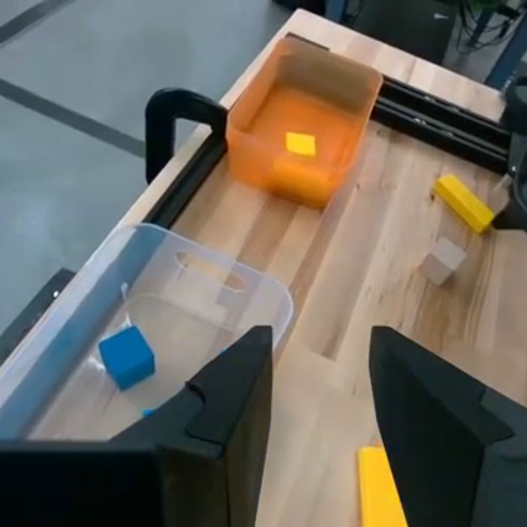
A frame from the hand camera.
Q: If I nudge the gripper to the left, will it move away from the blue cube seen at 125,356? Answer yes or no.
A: No
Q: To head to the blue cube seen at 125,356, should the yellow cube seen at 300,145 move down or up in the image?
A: Down
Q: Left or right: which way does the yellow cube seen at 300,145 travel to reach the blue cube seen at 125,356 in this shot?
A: Left
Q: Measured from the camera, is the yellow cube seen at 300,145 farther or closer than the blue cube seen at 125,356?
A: Farther
